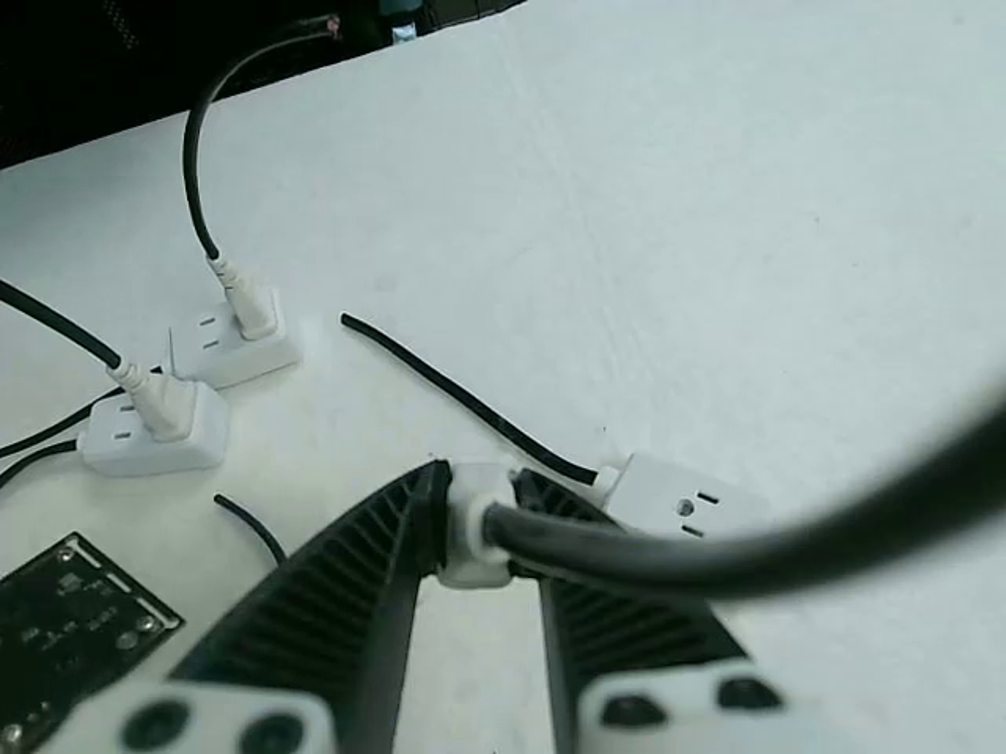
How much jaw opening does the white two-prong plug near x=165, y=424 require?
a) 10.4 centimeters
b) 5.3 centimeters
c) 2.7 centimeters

b

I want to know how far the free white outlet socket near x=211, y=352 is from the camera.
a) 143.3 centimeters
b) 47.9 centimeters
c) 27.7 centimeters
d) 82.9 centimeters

c

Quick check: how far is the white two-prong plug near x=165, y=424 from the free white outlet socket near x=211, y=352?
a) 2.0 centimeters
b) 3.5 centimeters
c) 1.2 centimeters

b

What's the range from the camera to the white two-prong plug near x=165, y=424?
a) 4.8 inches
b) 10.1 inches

b

